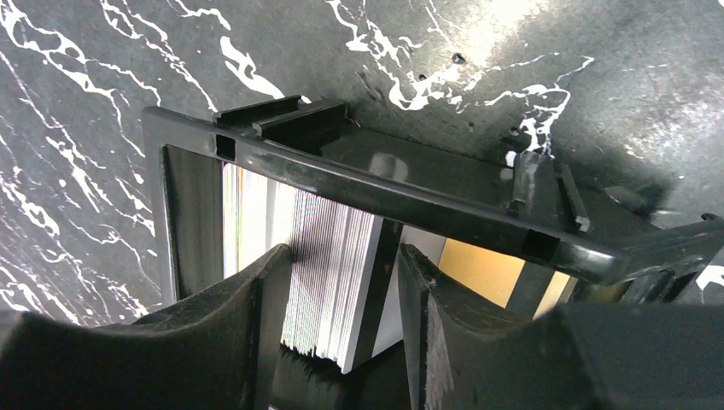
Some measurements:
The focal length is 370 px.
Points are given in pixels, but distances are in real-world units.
The Euclidean distance from pixel [610, 124] to pixel [347, 306] measures 12.2cm.
From pixel [340, 354] to pixel [334, 220] it is 6.3cm.
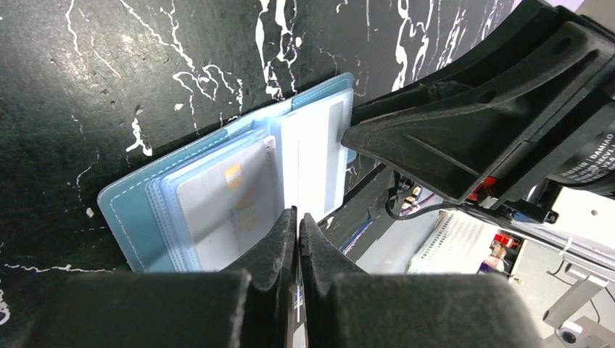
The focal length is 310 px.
The Euclidean distance from pixel [14, 266] to pixel [365, 132] measures 16.7cm.
From pixel [20, 286] to pixel [490, 157] it is 21.4cm.
